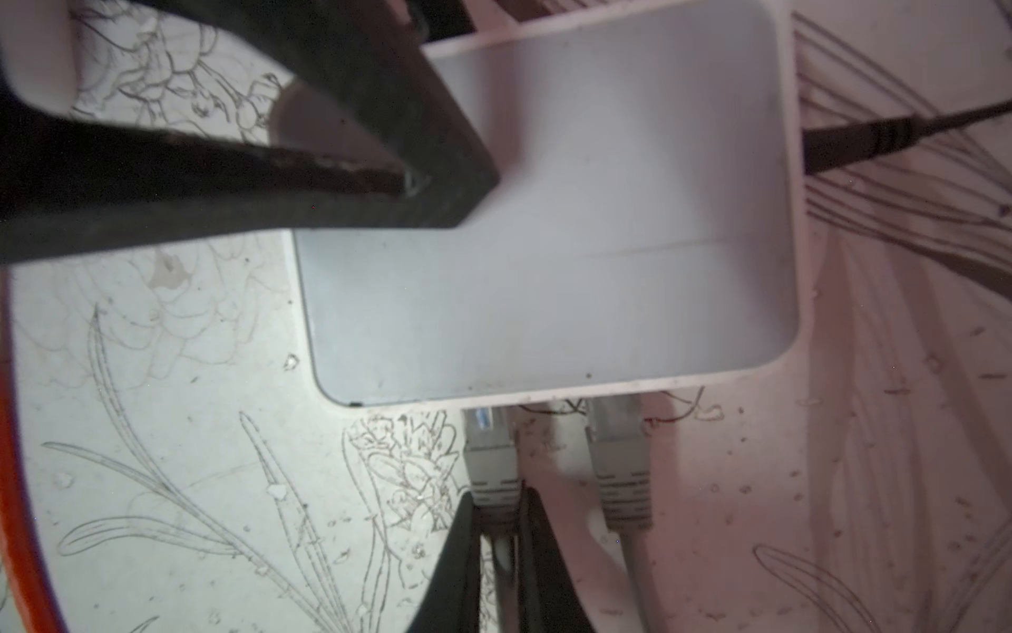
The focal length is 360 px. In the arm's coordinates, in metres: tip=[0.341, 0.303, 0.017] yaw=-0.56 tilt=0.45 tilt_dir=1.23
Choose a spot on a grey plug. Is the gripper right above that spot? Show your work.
Grey plug: at (491, 460)
Where the gripper would land: (492, 511)
Error right in the picture ~ 0.001 m
Error up in the picture ~ 0.017 m
Picture right, in the arm's axes = (cos(yaw), sin(yaw)) = (cos(-0.56), sin(-0.56)) = (0.847, -0.531)
Picture up, in the arm's axes = (-sin(yaw), cos(yaw)) = (0.531, 0.847)
Move = error right * picture right + error up * picture up = 0.001 * (0.847, -0.531) + 0.017 * (0.531, 0.847) = (0.010, 0.014) m
New position = tip + move = (0.341, 0.303) + (0.010, 0.014) = (0.351, 0.317) m
Distance to move = sqrt(0.010**2 + 0.014**2) = 0.017 m
Lined up (within 0.02 m)? 0.017 < 0.02, so yes
